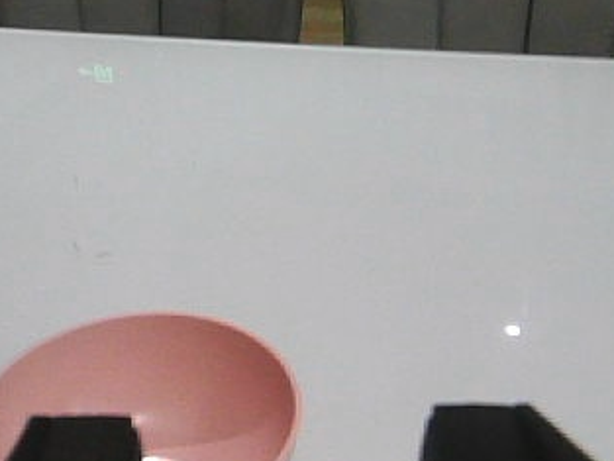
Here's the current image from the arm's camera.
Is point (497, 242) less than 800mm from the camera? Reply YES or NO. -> YES
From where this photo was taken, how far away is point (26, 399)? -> 412mm
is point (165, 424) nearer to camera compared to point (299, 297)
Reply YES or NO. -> YES
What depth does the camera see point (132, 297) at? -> 558mm
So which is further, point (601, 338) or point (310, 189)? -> point (310, 189)
